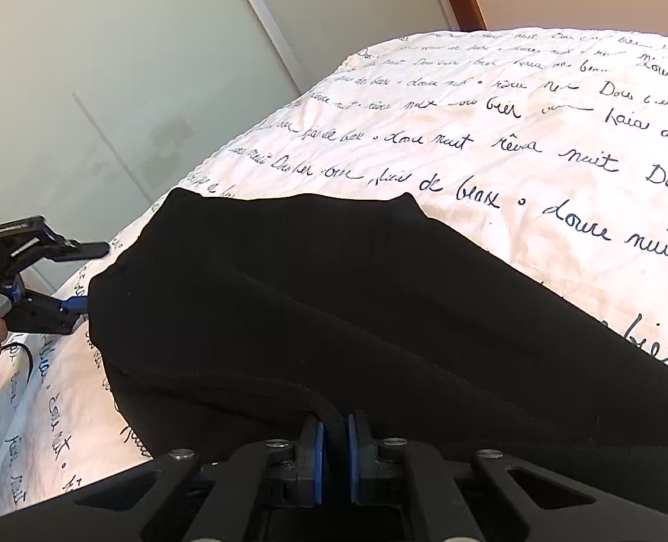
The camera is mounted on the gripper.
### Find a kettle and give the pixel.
I don't see a kettle.

